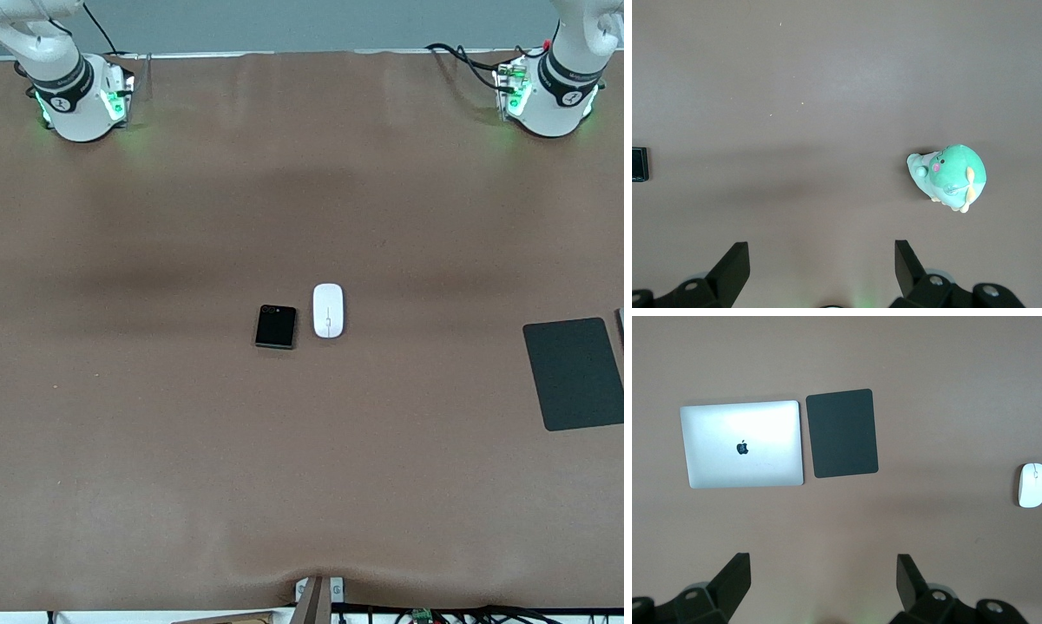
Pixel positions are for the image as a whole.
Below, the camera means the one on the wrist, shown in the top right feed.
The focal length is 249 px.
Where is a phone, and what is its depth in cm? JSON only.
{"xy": [639, 164], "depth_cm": 58.6}
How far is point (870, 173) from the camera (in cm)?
62.6
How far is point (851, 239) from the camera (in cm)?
65.8
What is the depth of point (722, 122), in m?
0.589
